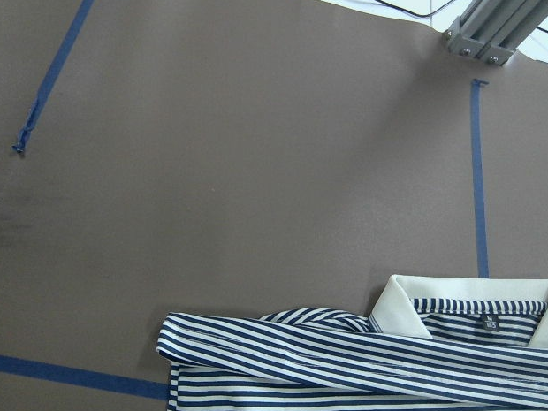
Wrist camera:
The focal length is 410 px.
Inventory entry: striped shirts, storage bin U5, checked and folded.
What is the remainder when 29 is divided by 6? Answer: The remainder is 5.
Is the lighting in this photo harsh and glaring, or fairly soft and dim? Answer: Fairly soft and dim
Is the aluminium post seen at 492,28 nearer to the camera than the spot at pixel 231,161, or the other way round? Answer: the spot at pixel 231,161
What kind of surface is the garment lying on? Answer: It is lying on a plain, flat brownish-grey surface marked with blue tape.
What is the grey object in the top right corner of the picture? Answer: It appears to be a metal post or bracket, like part of an aluminium frame.
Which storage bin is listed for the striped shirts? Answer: The striped shirts are listed in storage bin U5.
